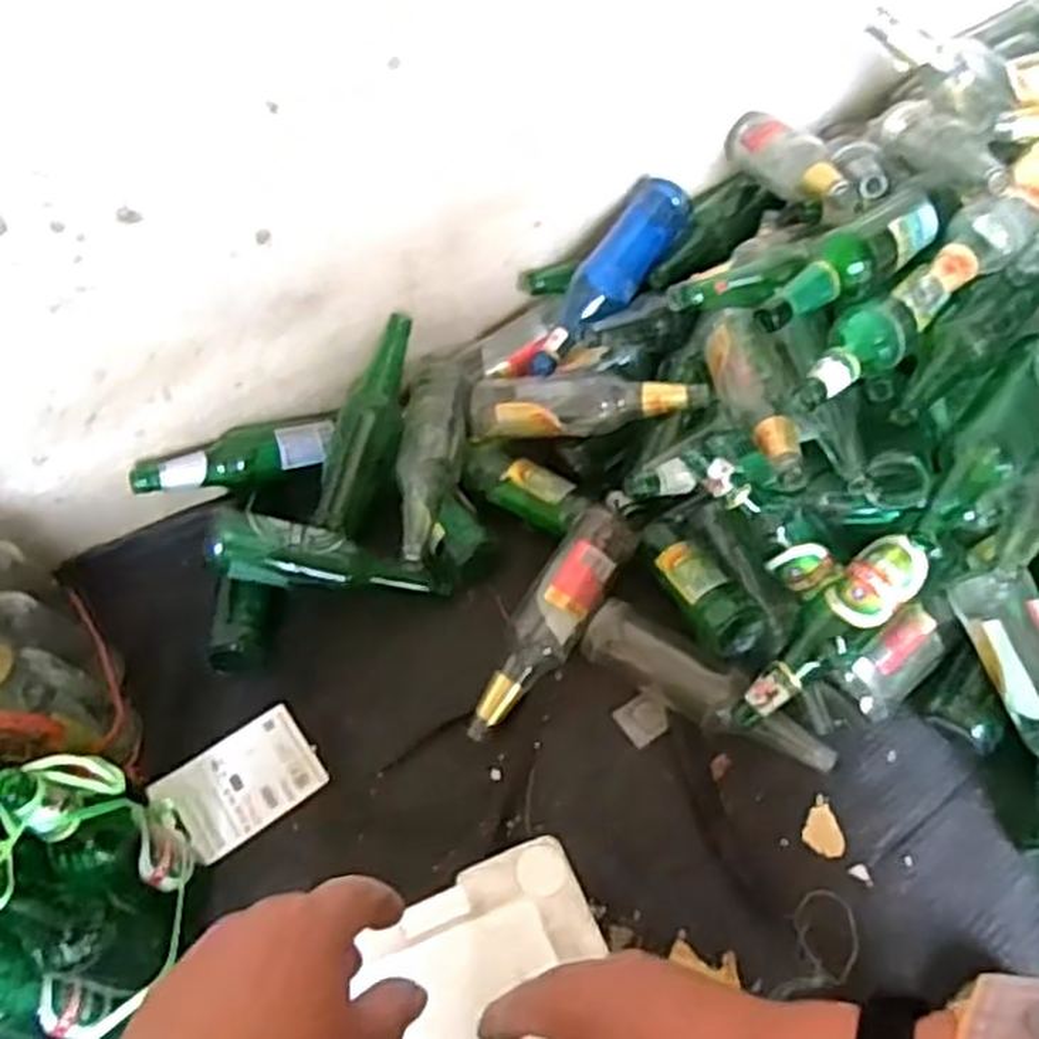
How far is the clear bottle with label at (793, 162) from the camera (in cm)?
104.9
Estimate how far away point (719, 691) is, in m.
0.900
